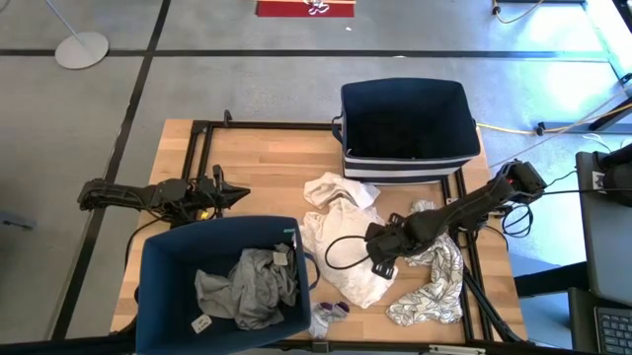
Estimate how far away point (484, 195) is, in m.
0.661
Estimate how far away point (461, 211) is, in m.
0.674
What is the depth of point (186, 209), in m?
0.855
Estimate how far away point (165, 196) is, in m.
0.774
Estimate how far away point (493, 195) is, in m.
0.653
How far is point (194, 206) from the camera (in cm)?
85.3
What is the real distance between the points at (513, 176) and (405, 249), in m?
0.289
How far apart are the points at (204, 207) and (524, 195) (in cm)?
77.0
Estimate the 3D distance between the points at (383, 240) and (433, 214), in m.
0.128
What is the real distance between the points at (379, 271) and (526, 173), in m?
0.411
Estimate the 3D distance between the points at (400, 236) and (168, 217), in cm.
64.9
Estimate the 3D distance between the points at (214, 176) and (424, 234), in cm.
56.8
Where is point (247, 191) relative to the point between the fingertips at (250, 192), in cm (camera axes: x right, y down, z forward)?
-0.7, -0.3, -0.5
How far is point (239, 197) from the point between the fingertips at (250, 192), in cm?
3.4
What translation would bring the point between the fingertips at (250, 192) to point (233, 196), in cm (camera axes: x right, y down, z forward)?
-4.2, 1.0, -1.9
